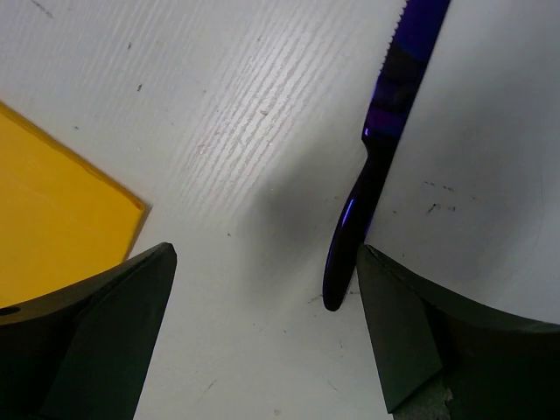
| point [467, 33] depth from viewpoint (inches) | 6.1 |
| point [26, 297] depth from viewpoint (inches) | 10.2 |
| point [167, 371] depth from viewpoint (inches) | 10.1 |
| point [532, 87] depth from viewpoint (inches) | 6.1 |
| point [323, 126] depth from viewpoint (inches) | 7.0 |
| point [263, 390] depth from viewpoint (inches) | 9.6 |
